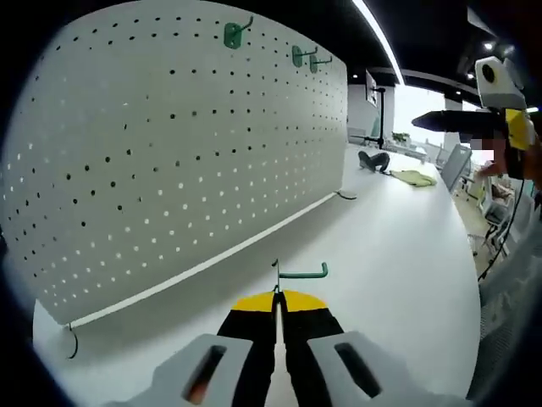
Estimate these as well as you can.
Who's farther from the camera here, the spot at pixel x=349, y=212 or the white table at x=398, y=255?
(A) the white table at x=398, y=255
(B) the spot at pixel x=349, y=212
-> (B) the spot at pixel x=349, y=212
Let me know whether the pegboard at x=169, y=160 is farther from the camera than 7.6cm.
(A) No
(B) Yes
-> (B) Yes
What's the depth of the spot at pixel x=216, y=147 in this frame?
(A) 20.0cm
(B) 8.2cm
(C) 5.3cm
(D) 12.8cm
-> (A) 20.0cm
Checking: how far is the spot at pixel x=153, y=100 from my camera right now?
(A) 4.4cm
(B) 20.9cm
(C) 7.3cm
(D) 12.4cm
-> (D) 12.4cm
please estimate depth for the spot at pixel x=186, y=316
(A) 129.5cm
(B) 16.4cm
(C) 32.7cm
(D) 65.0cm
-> (B) 16.4cm
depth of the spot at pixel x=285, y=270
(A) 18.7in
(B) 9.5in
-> (B) 9.5in
